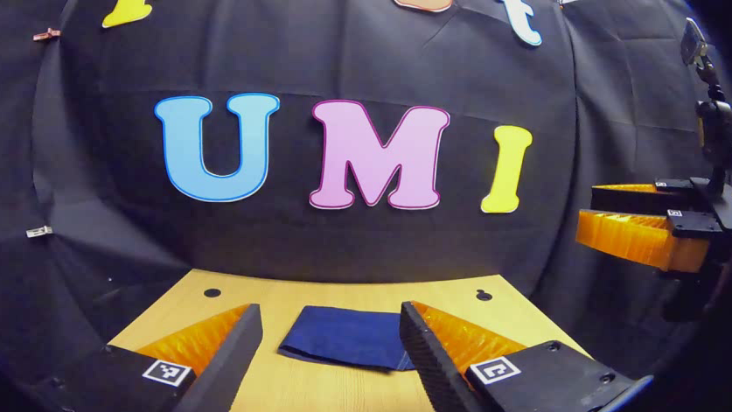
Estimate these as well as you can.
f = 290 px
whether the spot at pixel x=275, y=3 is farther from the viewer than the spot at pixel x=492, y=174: no
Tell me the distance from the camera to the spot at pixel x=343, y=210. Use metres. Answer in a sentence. In this image, the depth of the spot at pixel x=343, y=210 is roughly 0.790 meters.
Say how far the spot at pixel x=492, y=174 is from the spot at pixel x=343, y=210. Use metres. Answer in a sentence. A straight line from the spot at pixel x=492, y=174 to the spot at pixel x=343, y=210 would be 0.484 meters long.
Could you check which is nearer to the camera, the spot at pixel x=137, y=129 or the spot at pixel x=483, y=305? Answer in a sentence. In the comparison between the spot at pixel x=137, y=129 and the spot at pixel x=483, y=305, the closer to the camera is the spot at pixel x=137, y=129.
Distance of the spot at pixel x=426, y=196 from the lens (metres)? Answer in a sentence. From where the picture was taken, the spot at pixel x=426, y=196 is about 0.797 meters away.
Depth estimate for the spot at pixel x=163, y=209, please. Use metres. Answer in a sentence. The distance from the camera to the spot at pixel x=163, y=209 is 0.694 meters.
